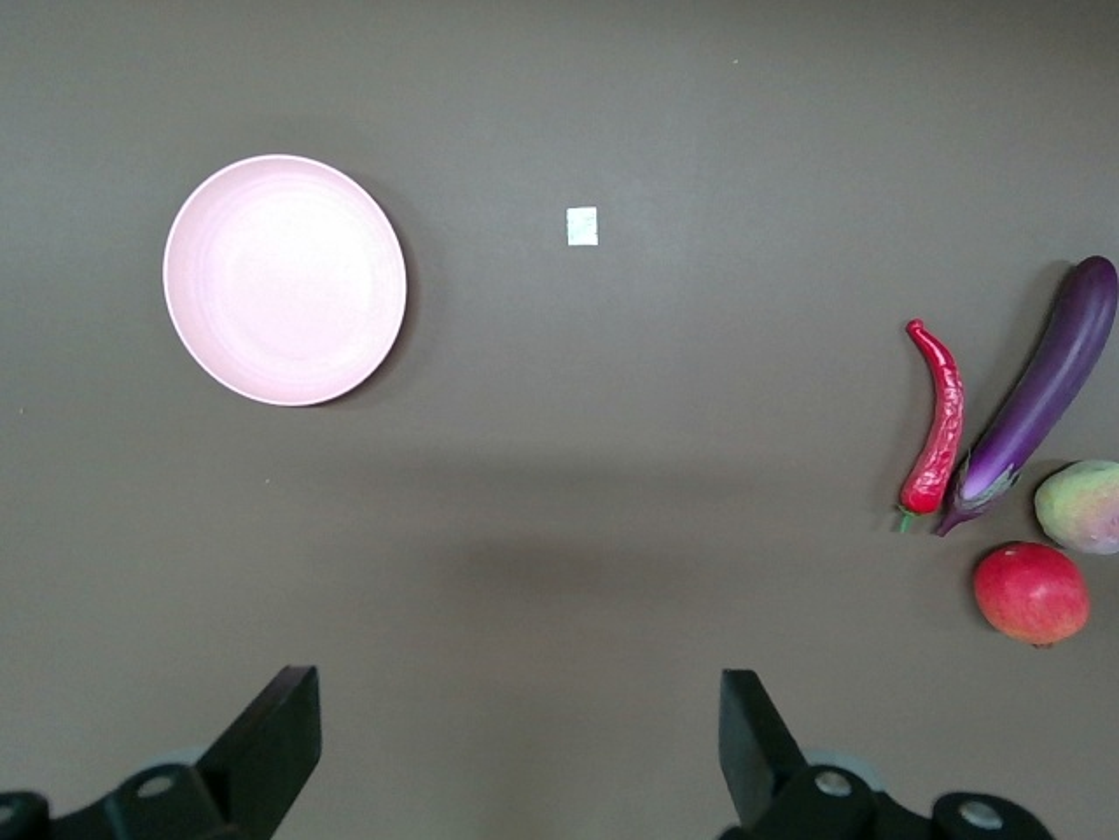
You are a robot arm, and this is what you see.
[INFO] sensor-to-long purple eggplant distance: 51.2 cm
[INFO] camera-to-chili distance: 54.9 cm
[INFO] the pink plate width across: 19.9 cm
